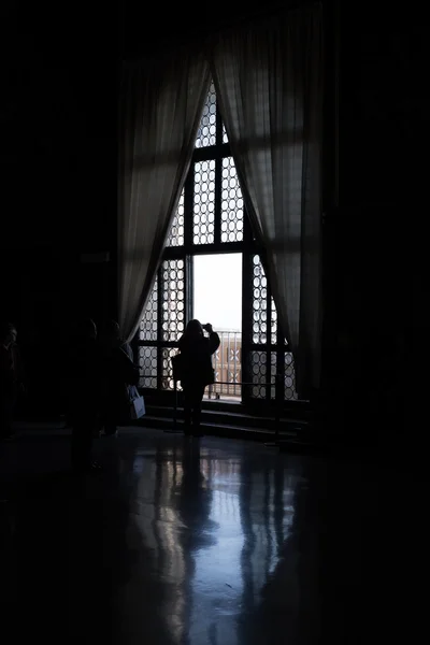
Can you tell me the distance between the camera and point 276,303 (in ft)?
29.3

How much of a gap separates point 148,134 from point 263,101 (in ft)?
6.33

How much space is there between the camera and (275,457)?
315 inches

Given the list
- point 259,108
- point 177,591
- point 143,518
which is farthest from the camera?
point 259,108

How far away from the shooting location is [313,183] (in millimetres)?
8703

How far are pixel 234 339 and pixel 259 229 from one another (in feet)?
5.12

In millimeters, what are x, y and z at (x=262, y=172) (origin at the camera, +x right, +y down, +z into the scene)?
(552, -1729, 9195)

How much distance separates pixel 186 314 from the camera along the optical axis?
10.4 m

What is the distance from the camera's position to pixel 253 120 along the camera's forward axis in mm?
9258

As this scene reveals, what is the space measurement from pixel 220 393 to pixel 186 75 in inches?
160

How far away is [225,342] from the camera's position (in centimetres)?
1019

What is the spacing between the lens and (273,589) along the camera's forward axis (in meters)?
4.07

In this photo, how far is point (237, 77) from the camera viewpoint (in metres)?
9.43

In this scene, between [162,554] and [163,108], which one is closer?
[162,554]

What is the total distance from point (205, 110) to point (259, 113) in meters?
1.21

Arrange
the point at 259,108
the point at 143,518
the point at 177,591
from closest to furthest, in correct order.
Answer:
the point at 177,591 < the point at 143,518 < the point at 259,108

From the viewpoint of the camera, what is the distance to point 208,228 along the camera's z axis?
10.2 m

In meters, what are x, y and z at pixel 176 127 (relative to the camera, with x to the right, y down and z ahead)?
(-0.48, -2.48, 10.13)

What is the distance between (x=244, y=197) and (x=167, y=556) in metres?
5.46

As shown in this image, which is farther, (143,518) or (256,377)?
(256,377)

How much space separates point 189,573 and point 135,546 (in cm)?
64

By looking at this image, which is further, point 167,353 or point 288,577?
point 167,353

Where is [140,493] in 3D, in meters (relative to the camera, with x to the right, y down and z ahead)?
(-0.59, 1.36, 6.33)
